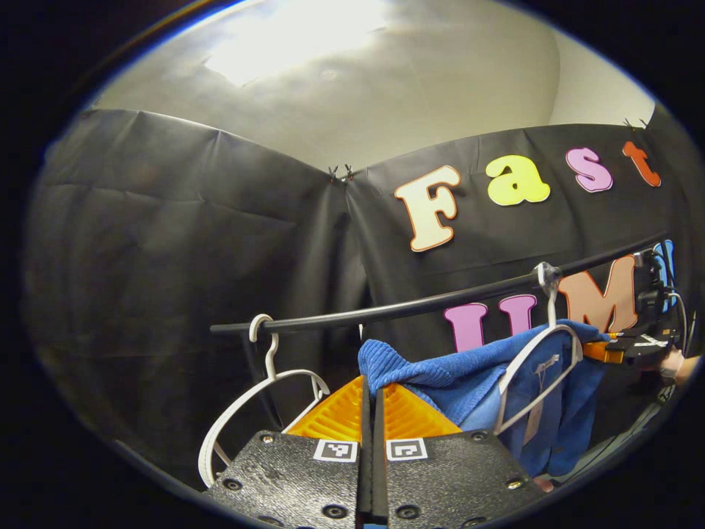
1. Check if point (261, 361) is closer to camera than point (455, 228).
yes
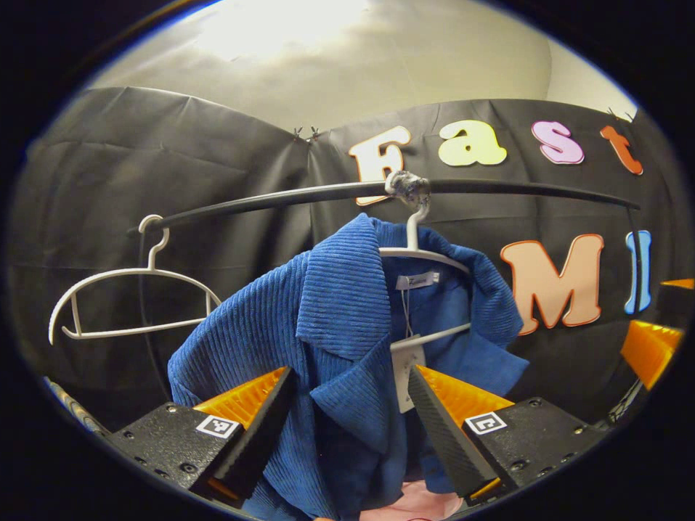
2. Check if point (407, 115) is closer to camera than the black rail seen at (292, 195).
no
